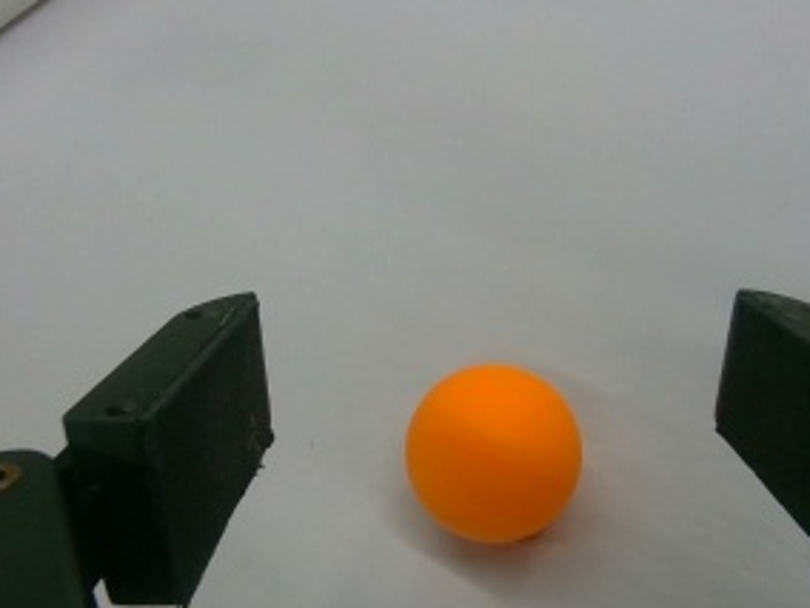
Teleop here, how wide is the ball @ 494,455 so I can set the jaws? 1.6 inches
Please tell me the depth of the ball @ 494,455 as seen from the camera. 5.2 inches
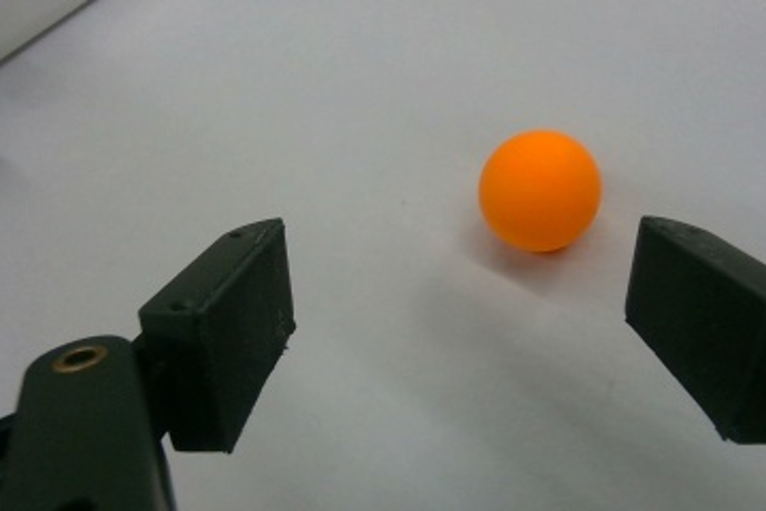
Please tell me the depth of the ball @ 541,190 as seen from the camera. 5.7 inches
